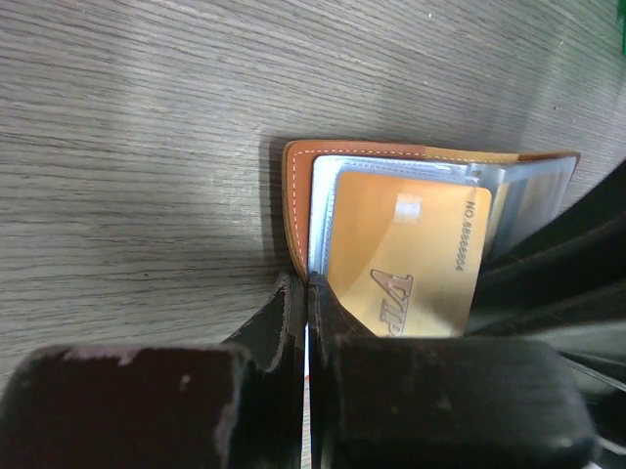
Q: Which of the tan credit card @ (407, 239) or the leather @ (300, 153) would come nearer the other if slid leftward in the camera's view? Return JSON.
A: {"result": "the tan credit card"}
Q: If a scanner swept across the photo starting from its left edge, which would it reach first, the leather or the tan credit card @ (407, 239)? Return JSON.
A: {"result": "the leather"}
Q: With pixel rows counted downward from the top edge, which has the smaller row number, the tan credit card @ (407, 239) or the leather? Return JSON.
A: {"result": "the leather"}
